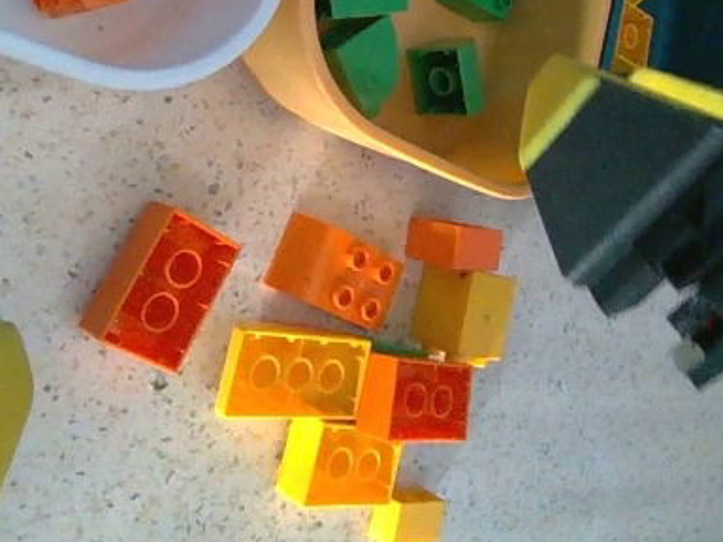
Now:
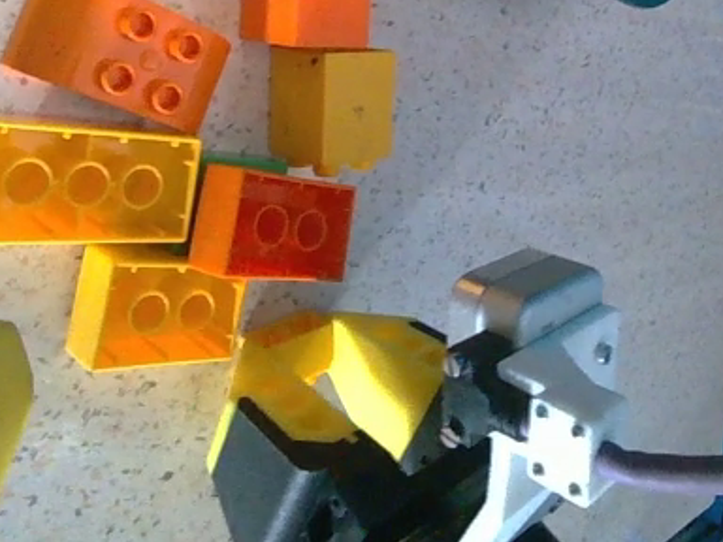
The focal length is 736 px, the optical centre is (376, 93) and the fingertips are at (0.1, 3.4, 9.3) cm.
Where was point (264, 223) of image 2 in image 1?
[411, 398]
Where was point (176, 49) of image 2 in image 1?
[377, 275]
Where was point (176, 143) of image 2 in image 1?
[354, 344]
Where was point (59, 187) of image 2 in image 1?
[282, 376]
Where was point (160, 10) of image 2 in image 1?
[371, 248]
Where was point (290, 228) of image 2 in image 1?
[428, 401]
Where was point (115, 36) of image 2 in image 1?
[344, 267]
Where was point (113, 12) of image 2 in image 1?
[345, 244]
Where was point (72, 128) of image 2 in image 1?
[294, 334]
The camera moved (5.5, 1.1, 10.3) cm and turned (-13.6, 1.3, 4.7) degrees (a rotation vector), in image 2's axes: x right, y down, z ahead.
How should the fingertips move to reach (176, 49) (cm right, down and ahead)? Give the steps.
In image 1: (377, 275)
Lens distortion: small
Without the rotation = (377, 275) rotated by (13.6, -1.3, -4.7) degrees = (368, 97)
Disparity in x = 368 - 176 = 192 px
Pixels from centre = 368 - 376 = -8 px
Depth = (focal length * move right - pixels from centre * move ahead) / disparity = (736 * 5.5 - (-8) * 10.3) / 192 = (4048 - (-82.4)) / 192 = 4130.4 / 192 = 21.5 cm
Right of the camera = (x - centre x) * depth / focal length = (176 - 376) * 21.5 / 736 = -5.8 cm
Down from the camera = (y - centre y) * depth / focal length = (49 - 93) * 21.5 / 736 = -1.3 cm
Offset = (right, down, depth) - fingertips = (-5.8, -1.3, 21.5) - (0.1, 3.4, 9.3) = (-5.9, -4.7, 12.2) cm
Would closing now pinch that exact spot? no
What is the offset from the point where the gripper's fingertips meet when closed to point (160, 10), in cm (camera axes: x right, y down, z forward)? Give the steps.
In image 1: (371, 248)
Lens distortion: small
Without the rotation = (371, 248) rotated by (13.6, -1.3, -4.7) degrees = (360, 72)
Disparity in x = 360 - 160 = 200 px
Pixels from centre = 360 - 376 = -16 px
Depth = (focal length * move right - pixels from centre * move ahead) / disparity = (736 * 5.5 - (-16) * 10.3) / 200 = (4048 - (-164.8)) / 200 = 4212.8 / 200 = 21.1 cm
Right of the camera = (x - centre x) * depth / focal length = (160 - 376) * 21.1 / 736 = -6.2 cm
Down from the camera = (y - centre y) * depth / focal length = (10 - 93) * 21.1 / 736 = -2.4 cm
Offset = (right, down, depth) - fingertips = (-6.2, -2.4, 21.1) - (0.1, 3.4, 9.3) = (-6.3, -5.8, 11.8) cm
Would closing now pinch that exact spot? no
